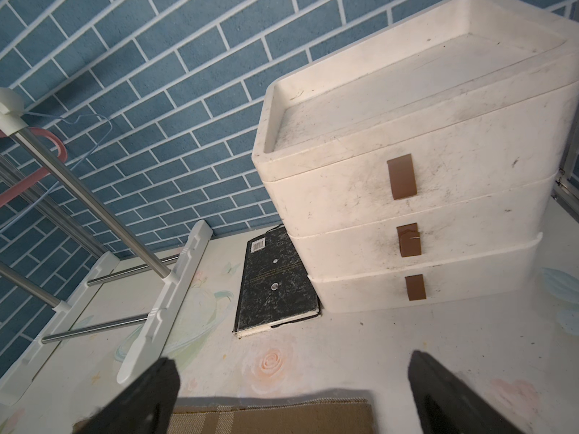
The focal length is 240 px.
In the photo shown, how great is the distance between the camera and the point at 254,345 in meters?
0.391

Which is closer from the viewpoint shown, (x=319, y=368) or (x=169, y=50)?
(x=319, y=368)

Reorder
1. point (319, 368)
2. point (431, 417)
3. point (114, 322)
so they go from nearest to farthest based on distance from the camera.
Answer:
point (431, 417) → point (319, 368) → point (114, 322)

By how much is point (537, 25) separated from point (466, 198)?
0.140 metres

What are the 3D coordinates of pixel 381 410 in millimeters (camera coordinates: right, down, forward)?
(104, 205, 271)

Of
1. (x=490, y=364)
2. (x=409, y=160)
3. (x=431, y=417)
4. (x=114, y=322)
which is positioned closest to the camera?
(x=431, y=417)

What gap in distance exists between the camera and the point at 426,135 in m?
0.204

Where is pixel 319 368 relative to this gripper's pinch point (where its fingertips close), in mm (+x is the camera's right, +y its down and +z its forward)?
(42, 140, 235)

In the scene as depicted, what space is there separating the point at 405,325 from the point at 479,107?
0.254m

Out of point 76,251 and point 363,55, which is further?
point 76,251

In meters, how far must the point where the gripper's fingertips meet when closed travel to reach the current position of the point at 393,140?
0.186

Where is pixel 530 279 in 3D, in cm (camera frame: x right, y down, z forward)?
(30.4, 7.4, 30.8)

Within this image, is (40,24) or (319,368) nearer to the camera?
(319,368)

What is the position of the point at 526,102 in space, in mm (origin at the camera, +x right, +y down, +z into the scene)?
(175, -79, 185)

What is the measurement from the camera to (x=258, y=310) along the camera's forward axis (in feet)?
1.352

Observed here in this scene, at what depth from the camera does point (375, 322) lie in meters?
0.345

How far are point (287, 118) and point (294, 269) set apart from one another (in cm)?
24.4

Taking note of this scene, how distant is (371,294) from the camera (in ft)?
1.101

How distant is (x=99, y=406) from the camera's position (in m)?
0.416

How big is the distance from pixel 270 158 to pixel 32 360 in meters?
0.738

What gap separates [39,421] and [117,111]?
1.912 feet

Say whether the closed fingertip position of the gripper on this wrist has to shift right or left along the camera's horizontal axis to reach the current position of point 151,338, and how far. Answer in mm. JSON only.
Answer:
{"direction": "left", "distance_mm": 254}

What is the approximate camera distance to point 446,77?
0.810ft

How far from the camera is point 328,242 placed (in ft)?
0.969

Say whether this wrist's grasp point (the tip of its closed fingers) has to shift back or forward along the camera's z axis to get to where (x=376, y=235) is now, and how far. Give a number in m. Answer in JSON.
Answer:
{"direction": "forward", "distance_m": 0.185}

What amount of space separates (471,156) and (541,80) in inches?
2.32

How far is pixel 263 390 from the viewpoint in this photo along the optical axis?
1.098 feet
